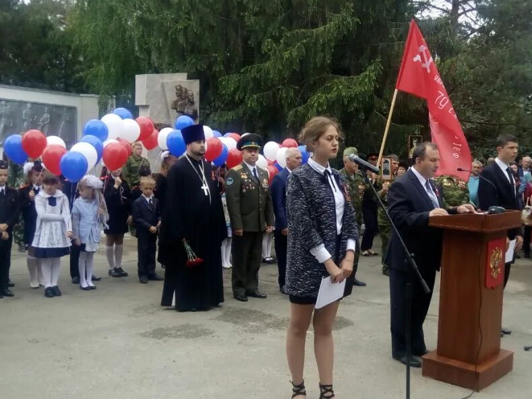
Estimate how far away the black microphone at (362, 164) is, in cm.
374.4
